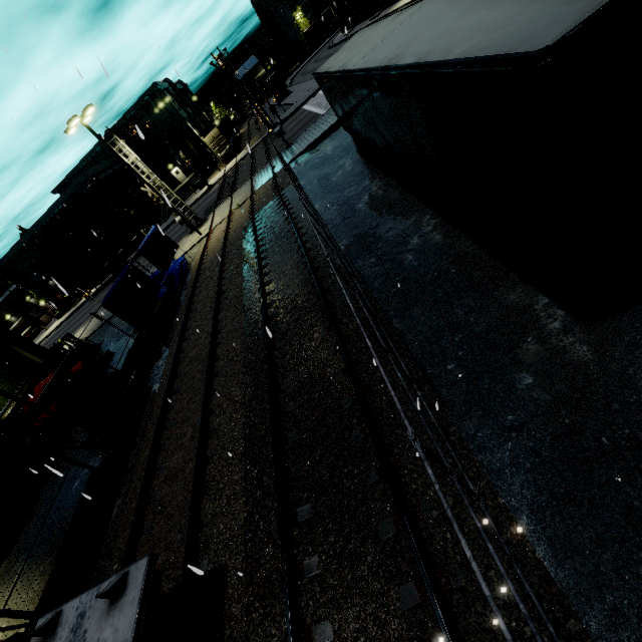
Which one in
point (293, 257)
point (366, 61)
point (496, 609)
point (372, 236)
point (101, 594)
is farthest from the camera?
point (293, 257)

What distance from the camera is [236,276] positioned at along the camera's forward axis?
1505 cm

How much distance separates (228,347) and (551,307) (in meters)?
9.09

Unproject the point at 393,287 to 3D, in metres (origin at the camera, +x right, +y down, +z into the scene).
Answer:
(1.91, -0.88, 8.45)

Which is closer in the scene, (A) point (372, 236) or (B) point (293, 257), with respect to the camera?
(A) point (372, 236)

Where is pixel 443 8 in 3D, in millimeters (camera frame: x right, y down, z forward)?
(2499, -6354, 6527)

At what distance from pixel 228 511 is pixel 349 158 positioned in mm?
16621

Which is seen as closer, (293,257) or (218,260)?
(293,257)

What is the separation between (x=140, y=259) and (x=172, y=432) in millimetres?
37820

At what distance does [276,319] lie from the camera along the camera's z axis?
10180 mm

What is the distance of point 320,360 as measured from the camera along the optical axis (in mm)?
7719

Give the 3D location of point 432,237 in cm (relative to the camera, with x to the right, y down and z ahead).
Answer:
(307, -230, 880)

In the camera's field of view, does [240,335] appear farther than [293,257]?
No

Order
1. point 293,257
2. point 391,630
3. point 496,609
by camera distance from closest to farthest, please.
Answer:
1. point 496,609
2. point 391,630
3. point 293,257

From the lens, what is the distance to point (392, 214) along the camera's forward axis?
10.9 metres

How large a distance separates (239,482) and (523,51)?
8166 millimetres

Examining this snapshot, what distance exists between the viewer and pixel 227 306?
13273 millimetres

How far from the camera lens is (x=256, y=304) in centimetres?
1176

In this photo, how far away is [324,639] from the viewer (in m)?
4.23

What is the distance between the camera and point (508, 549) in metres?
3.75

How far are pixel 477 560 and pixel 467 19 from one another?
7.62 m

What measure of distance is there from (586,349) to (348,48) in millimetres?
13632

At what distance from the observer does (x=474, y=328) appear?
6.29 meters
